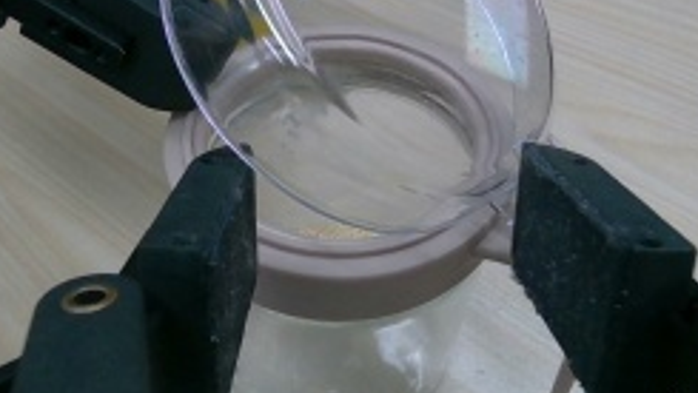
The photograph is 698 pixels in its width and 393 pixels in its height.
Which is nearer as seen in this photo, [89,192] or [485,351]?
[485,351]

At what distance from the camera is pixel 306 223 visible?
0.12 metres

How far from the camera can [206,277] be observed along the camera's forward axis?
7.0 centimetres

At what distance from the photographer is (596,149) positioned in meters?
0.27

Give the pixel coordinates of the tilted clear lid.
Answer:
[360,24]

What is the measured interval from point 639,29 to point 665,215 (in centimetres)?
12.9

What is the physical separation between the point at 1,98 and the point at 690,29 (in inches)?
13.86

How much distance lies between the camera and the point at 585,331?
0.267 feet

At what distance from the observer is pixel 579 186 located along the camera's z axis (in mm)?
86

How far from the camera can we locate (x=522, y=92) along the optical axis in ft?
0.47

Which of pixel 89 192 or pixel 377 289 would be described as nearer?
pixel 377 289

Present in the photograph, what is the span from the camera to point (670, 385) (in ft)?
0.25

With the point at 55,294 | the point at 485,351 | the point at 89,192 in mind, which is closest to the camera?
the point at 55,294

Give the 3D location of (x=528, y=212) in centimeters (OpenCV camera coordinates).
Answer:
(2.8, 0.2, 9.8)

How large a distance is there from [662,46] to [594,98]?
0.206ft

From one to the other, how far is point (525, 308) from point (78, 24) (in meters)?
0.17

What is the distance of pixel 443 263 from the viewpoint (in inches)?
4.58

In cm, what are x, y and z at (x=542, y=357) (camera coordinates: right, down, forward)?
(6.4, 5.3, 21.0)
